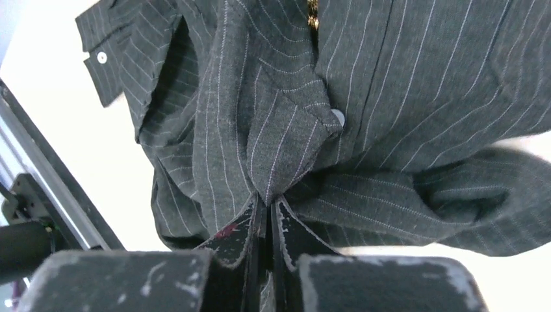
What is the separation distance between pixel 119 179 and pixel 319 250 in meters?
0.297

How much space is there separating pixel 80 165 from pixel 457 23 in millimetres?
390

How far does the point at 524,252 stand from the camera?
0.564 ft

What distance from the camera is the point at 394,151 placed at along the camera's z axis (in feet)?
0.578

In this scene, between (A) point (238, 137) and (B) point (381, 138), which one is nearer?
(A) point (238, 137)

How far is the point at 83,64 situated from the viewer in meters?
0.332

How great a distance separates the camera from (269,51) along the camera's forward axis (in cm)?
16.7

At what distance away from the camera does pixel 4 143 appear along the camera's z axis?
39.1cm

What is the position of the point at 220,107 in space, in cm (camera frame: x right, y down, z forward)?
(-2.9, -2.7, 14.9)

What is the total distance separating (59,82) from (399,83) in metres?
0.397

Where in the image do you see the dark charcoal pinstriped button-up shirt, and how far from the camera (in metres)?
[403, 97], 0.161 metres

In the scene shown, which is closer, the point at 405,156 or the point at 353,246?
the point at 405,156

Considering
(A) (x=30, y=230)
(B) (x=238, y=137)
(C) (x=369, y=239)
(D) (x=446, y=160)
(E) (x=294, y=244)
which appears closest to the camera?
(E) (x=294, y=244)

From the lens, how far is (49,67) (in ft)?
1.176

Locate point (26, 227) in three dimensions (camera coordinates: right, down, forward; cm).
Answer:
(-28.7, 8.0, 32.0)

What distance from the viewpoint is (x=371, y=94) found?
0.539ft

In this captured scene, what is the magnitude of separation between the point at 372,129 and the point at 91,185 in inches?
12.58

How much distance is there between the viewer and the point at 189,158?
214 mm
